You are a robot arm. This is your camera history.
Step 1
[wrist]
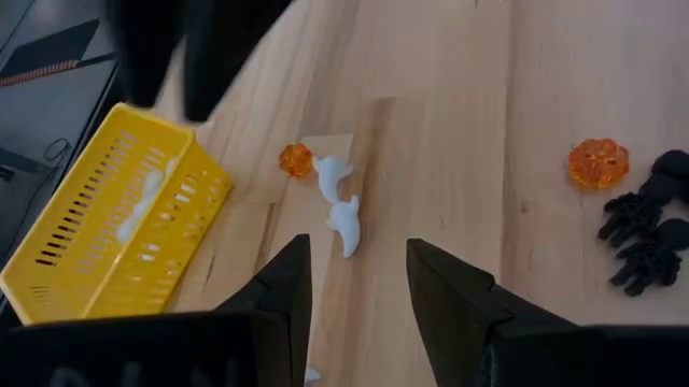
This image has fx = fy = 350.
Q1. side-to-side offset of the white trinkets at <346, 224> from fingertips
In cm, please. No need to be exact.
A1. left: 1

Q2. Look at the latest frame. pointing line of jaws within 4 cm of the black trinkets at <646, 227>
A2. no

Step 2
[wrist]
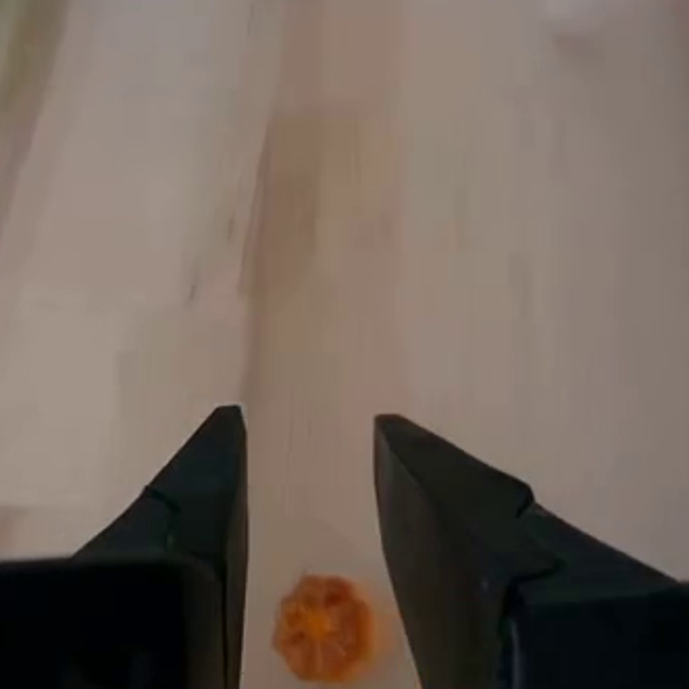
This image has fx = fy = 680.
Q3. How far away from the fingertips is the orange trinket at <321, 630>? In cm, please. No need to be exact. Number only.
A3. 7

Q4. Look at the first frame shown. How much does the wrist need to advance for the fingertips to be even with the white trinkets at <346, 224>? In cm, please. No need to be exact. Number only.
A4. 8

